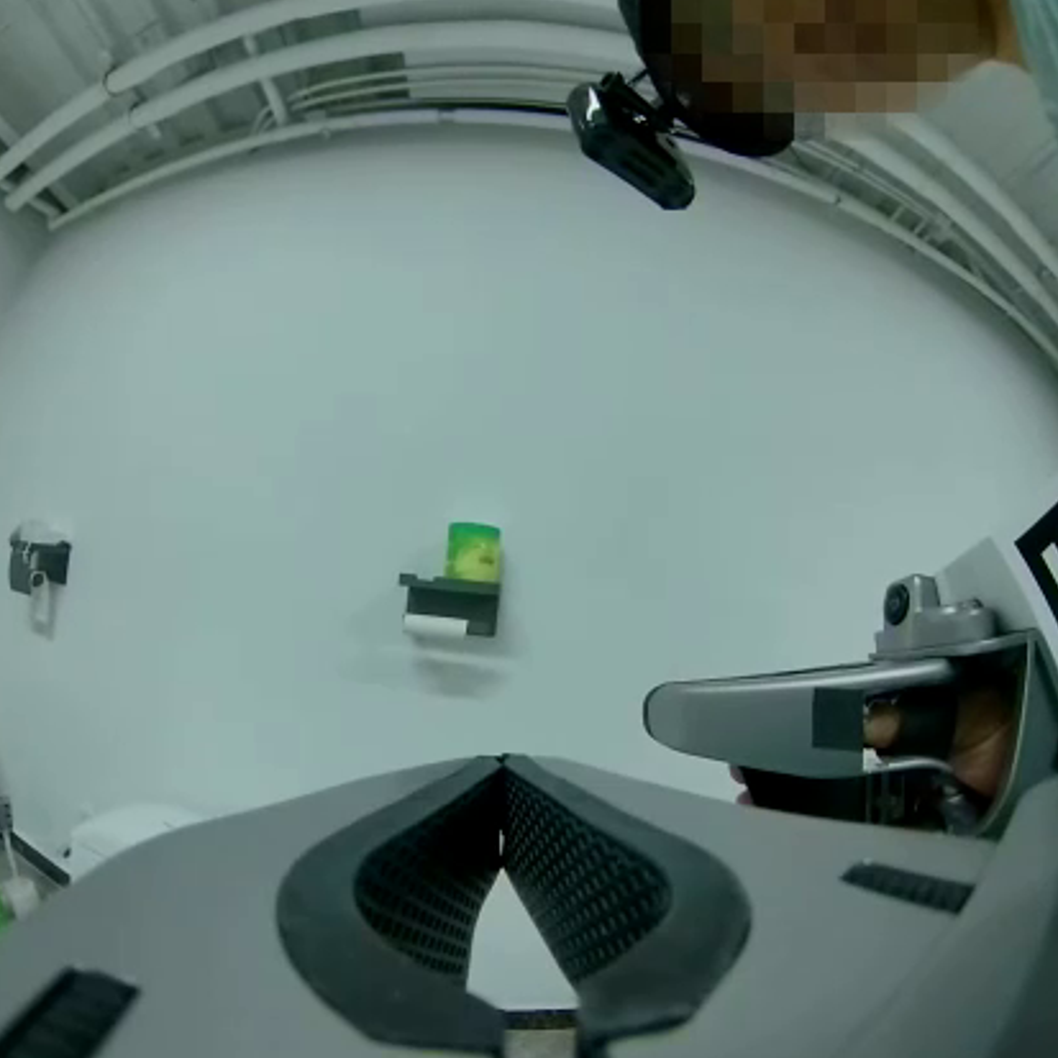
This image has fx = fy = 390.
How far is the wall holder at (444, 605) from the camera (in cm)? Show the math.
Actual size ≈ 16.7 cm
Edge pixels: (408, 605), (498, 612)
Size in the image = √((498 - 408)² + (612 - 605)²) = 90 px
Distance = focal length · actual size / size in the image = 390 · 16.7 / 90 = 72.4 cm
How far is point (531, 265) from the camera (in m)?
0.786
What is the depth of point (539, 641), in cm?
70.4
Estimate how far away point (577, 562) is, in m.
0.718
